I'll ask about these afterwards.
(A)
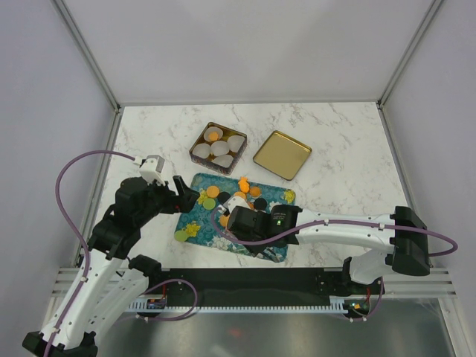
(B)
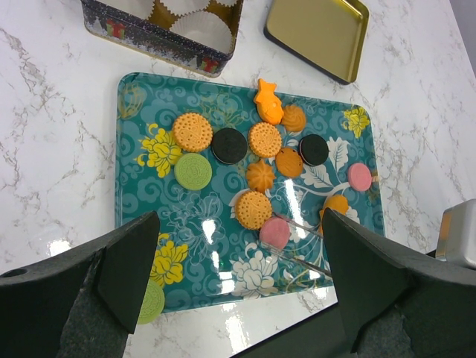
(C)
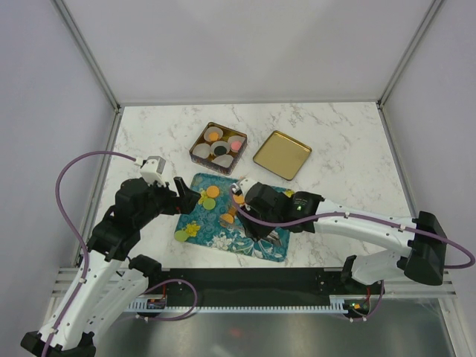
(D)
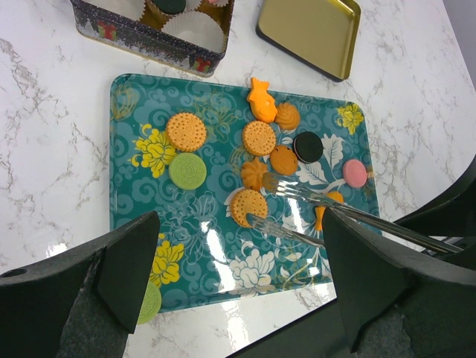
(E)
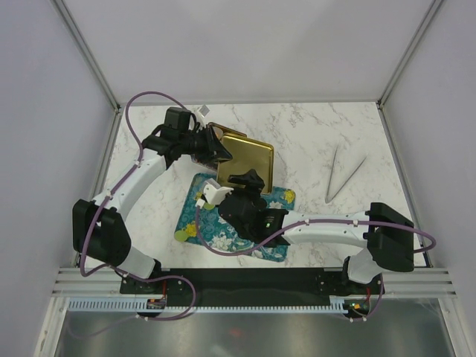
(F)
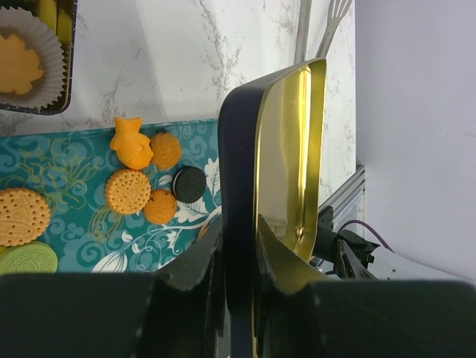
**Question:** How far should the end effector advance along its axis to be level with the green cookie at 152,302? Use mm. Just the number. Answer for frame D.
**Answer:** 12

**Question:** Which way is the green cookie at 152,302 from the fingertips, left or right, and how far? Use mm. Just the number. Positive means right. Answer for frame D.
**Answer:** -90

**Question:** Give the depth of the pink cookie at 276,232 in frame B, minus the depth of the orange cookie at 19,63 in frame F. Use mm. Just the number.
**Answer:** 150

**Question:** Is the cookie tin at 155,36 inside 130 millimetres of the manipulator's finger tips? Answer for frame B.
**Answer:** Nope.

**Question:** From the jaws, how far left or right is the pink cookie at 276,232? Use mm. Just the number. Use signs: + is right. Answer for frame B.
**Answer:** 45

